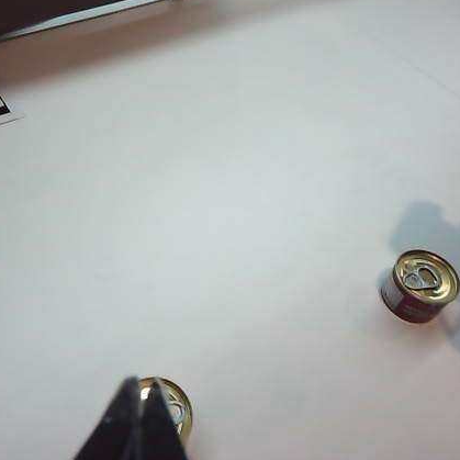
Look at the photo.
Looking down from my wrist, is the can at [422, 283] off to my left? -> nope
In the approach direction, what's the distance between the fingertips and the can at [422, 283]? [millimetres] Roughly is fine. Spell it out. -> two hundred seventy-seven millimetres
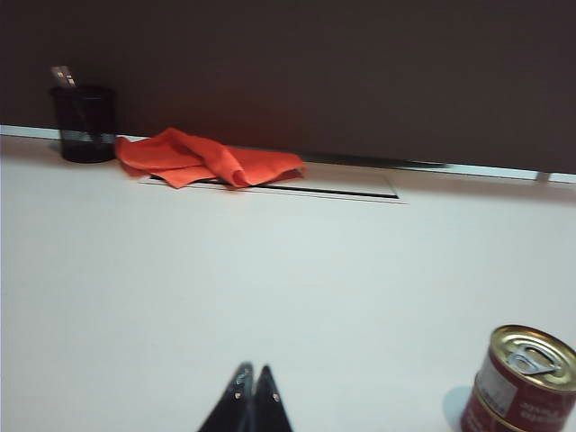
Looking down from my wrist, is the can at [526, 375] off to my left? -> nope
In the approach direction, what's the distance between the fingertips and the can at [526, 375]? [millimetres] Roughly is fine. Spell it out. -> ninety-eight millimetres
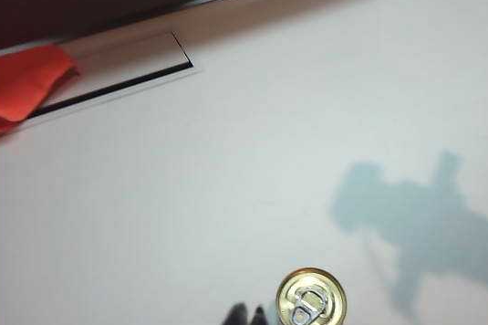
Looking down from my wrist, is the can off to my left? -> nope
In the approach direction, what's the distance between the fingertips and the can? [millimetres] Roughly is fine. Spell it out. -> one hundred sixty-one millimetres
